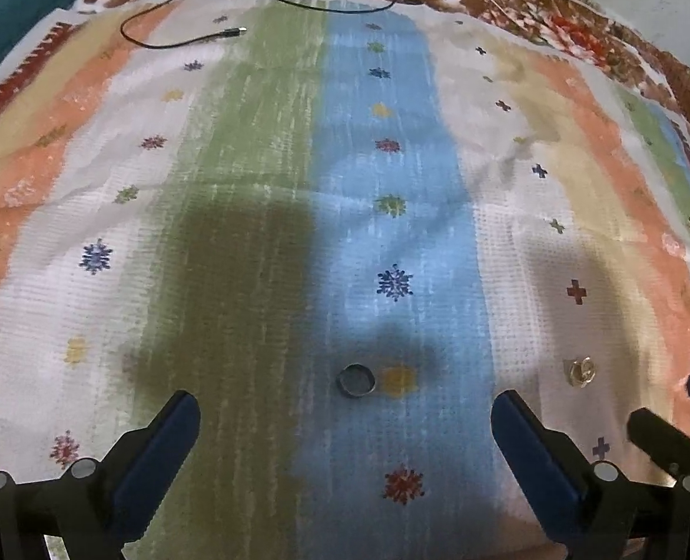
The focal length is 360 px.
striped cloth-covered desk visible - Yes
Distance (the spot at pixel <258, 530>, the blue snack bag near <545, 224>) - Blue snack bag not visible
